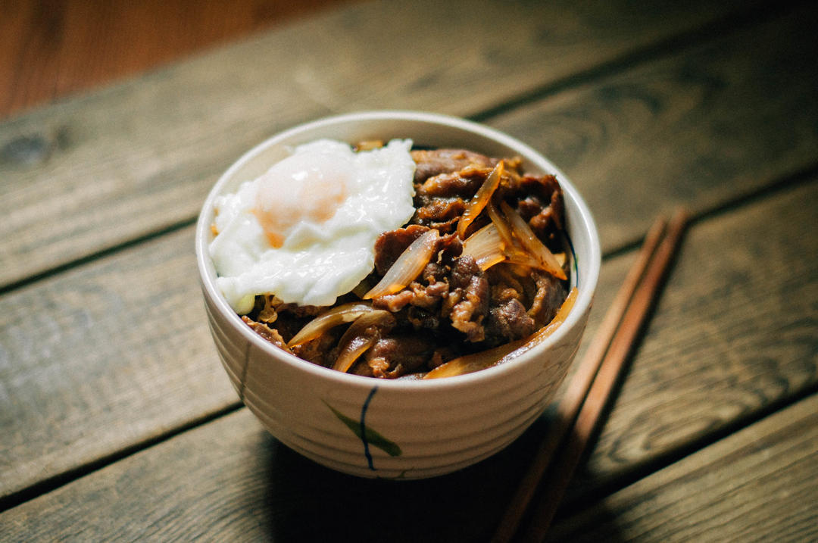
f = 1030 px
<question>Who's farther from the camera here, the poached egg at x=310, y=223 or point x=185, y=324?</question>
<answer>point x=185, y=324</answer>
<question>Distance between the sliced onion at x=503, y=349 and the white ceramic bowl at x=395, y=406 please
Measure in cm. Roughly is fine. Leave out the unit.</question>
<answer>5</answer>
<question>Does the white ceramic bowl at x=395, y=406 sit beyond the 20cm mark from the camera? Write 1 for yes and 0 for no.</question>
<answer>1</answer>
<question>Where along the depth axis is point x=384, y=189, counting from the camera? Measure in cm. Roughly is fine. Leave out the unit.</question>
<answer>38</answer>
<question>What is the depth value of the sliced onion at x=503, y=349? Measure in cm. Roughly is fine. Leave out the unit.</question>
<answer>36</answer>
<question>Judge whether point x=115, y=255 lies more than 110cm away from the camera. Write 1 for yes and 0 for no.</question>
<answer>0</answer>
